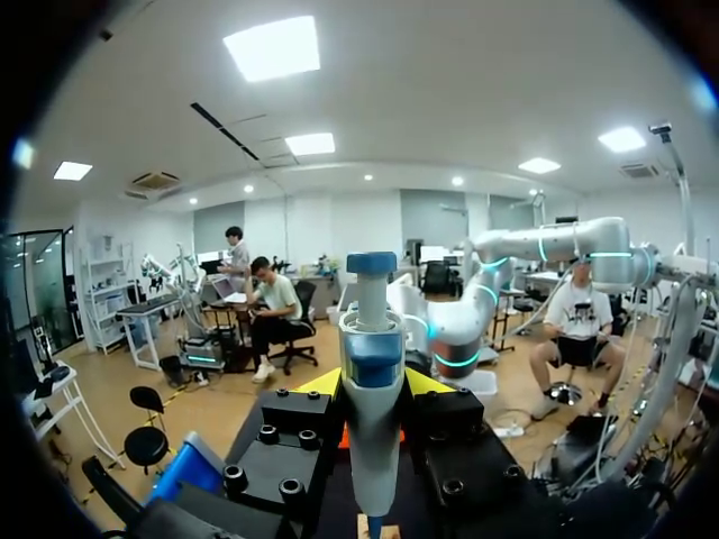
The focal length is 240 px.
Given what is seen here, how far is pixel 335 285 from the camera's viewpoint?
421.3 centimetres

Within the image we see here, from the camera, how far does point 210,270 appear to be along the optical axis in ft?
15.92

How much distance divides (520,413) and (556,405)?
32.1 cm

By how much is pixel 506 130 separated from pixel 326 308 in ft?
12.57

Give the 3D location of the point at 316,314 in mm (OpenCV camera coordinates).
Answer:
(-943, 596, 4040)

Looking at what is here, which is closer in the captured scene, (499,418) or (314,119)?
(499,418)

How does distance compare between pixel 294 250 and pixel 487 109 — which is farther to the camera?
pixel 294 250

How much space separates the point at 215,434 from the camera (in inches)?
47.70

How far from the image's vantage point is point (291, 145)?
257.3 cm

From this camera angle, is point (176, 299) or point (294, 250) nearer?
point (176, 299)

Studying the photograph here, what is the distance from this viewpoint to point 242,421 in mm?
1423

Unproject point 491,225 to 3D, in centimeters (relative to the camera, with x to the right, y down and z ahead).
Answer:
(307.5, -141.7, 542.1)

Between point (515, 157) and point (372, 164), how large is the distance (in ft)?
7.80

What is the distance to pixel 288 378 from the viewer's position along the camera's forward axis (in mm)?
2092

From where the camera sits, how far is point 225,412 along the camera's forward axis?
1484 millimetres

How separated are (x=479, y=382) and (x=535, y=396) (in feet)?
1.99

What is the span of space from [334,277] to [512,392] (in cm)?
326.3

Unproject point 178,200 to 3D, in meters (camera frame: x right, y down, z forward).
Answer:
(-3.953, -1.650, 3.499)

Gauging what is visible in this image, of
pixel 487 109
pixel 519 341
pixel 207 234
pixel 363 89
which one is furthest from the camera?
pixel 207 234

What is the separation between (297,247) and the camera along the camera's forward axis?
508.7 cm

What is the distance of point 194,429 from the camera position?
118.4 cm

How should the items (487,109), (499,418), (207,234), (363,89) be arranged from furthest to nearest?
(207,234) > (487,109) > (363,89) > (499,418)

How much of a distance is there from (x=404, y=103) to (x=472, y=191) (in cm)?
402.9
